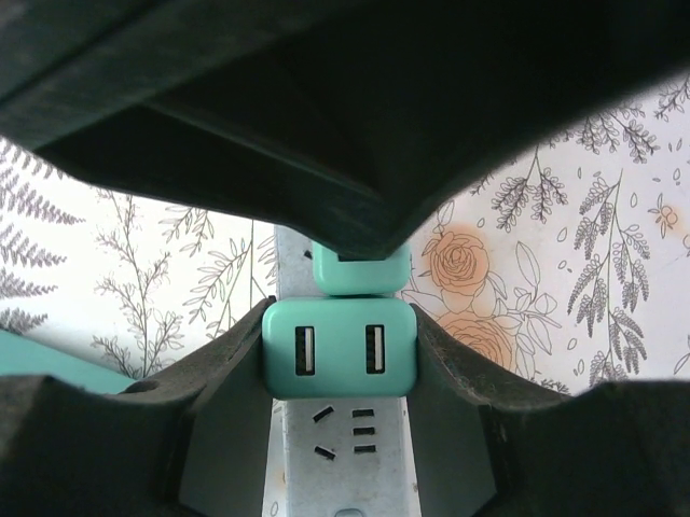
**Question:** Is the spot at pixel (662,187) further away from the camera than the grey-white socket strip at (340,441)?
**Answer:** yes

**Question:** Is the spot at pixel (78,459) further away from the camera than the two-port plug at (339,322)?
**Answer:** no

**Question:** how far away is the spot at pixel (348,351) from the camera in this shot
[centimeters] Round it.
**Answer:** roughly 11 cm

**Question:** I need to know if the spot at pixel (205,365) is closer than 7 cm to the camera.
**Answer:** no

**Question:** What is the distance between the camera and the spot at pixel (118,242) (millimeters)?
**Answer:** roughly 181 mm

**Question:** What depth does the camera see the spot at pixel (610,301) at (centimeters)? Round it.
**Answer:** roughly 19 cm

